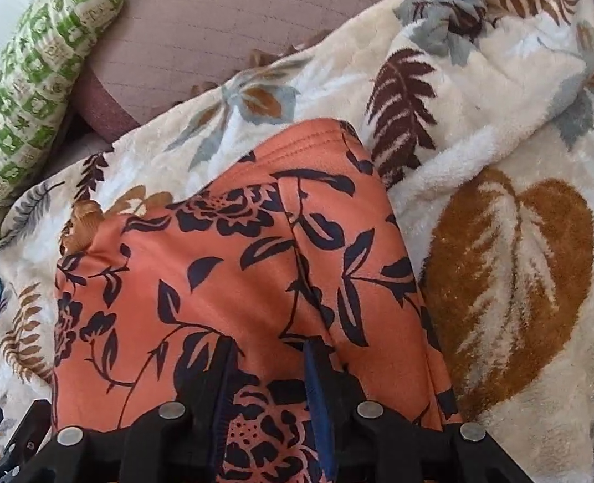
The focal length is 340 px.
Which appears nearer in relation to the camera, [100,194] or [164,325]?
[164,325]

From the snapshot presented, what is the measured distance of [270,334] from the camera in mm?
131

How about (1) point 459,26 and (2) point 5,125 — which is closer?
(1) point 459,26

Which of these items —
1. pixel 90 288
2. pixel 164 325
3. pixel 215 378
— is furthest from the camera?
pixel 90 288

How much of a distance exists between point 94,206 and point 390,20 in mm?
300

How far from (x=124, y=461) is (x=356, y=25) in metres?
0.34

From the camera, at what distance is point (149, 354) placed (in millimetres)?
152

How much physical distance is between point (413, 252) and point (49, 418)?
252 mm

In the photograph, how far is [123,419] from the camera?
0.451ft

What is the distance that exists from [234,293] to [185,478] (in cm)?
8.8

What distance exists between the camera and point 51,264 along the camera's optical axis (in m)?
0.34

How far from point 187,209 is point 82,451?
145 millimetres

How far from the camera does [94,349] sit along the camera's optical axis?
16.9cm

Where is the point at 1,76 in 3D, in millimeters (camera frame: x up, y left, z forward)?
(240, 401, 295)

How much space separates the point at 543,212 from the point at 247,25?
36.6 centimetres

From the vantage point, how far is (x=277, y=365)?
124 mm

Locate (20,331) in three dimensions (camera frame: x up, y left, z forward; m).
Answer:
(-0.110, 0.341, 0.309)

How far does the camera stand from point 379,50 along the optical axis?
260mm

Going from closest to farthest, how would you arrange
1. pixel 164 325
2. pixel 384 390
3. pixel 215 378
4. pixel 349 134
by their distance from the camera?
pixel 215 378, pixel 384 390, pixel 164 325, pixel 349 134

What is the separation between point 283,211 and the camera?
0.17 meters

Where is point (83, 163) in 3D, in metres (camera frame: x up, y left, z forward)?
(0.106, 0.277, 0.375)

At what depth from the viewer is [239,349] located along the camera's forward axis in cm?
12.9

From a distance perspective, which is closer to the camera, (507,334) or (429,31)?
(507,334)
